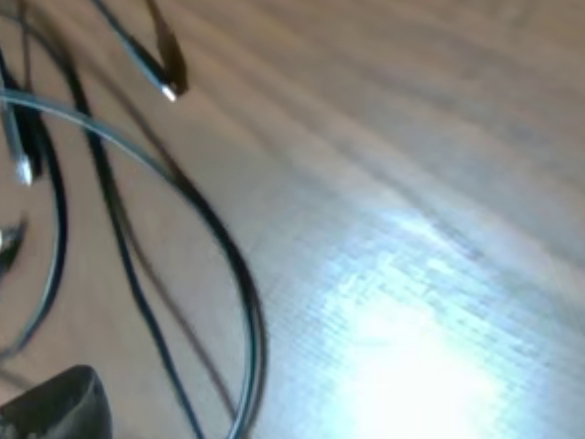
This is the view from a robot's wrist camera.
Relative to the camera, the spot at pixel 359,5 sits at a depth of 25 centimetres.
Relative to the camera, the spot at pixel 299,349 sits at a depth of 29 centimetres.
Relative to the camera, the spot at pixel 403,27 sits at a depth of 24 centimetres.
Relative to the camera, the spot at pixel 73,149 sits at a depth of 34 centimetres.
